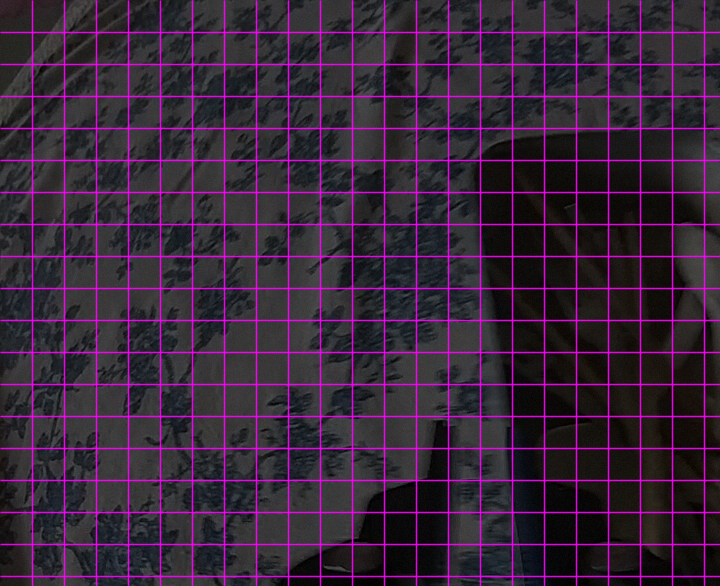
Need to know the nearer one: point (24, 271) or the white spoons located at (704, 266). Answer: white spoons located at (704, 266)
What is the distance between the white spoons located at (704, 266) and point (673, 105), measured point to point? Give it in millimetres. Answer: 155
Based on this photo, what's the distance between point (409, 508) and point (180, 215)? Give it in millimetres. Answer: 276
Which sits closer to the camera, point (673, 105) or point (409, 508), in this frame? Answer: point (409, 508)
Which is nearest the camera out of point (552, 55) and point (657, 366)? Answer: point (657, 366)
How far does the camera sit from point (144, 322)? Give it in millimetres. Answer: 296
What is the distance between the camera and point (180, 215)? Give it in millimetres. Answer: 336
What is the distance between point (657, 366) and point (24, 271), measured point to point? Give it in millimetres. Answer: 353
